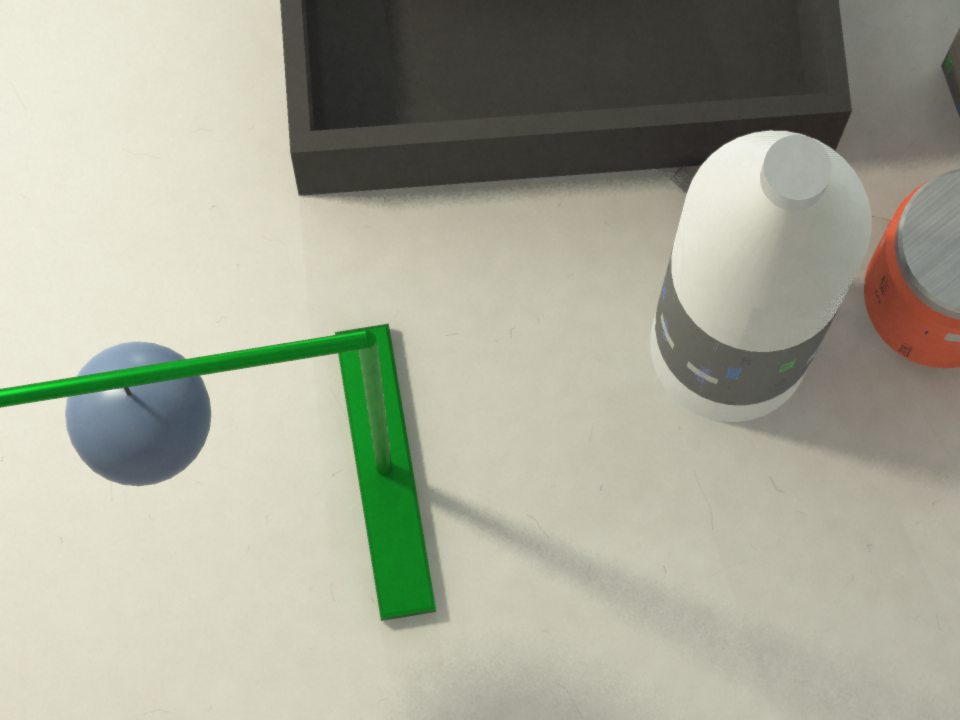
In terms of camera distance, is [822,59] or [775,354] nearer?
[775,354]

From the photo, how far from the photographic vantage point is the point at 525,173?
59.13 inches

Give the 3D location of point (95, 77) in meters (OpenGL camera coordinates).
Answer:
(-0.217, 0.159, -1.525)

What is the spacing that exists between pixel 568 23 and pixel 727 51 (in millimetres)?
91

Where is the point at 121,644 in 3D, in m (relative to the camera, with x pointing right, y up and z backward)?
(-0.192, -0.152, -1.447)

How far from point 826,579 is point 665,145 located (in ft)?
0.822

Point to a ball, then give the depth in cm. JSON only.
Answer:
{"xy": [139, 420], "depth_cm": 121.1}

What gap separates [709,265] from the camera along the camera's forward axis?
4.107ft

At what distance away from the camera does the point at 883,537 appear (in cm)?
146.3

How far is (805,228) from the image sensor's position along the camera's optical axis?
1215mm

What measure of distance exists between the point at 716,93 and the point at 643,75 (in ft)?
0.139

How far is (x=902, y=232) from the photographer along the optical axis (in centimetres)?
139.4

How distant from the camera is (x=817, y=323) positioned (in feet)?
4.273

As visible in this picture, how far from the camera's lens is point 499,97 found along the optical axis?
1.520 m

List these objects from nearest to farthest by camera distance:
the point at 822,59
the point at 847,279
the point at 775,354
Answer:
1. the point at 847,279
2. the point at 775,354
3. the point at 822,59

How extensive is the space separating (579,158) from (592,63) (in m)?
0.070

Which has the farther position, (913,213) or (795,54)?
(795,54)

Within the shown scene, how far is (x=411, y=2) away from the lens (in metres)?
1.533
